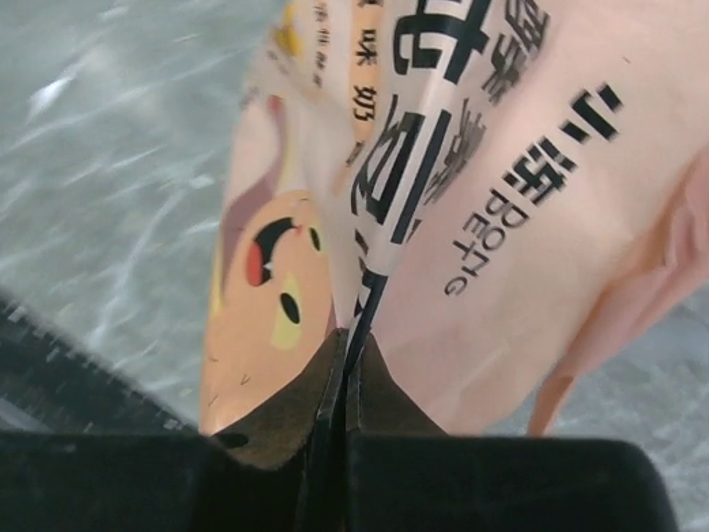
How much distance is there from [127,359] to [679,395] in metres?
0.383

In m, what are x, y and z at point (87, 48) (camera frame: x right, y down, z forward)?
(-0.136, -0.111, 0.276)

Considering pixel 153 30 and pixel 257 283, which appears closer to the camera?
pixel 257 283

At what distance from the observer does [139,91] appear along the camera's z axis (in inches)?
11.23

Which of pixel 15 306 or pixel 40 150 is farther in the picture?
pixel 15 306

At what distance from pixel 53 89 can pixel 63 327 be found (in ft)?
0.459

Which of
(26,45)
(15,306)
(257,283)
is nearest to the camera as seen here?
(257,283)

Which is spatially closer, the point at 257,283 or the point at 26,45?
the point at 257,283

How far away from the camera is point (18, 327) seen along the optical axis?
32.7 cm

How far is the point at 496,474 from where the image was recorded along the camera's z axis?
1.26 inches

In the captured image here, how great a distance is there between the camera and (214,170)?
0.991ft

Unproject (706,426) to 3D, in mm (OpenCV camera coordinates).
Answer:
(265, 121, 389)

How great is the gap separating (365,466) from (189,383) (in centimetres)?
34.0

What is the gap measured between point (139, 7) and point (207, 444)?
0.958 ft

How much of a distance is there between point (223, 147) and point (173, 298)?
0.098m

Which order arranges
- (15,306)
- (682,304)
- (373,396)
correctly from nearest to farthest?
(373,396)
(15,306)
(682,304)

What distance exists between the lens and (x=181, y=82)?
0.933ft

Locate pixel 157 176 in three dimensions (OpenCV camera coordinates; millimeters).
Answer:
(-110, -50, 301)

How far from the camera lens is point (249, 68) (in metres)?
0.284

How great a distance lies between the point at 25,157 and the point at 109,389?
15.0 centimetres

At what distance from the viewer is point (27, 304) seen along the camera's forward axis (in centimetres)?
32.4

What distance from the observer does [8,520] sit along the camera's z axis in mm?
31

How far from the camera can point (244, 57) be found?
0.925 feet
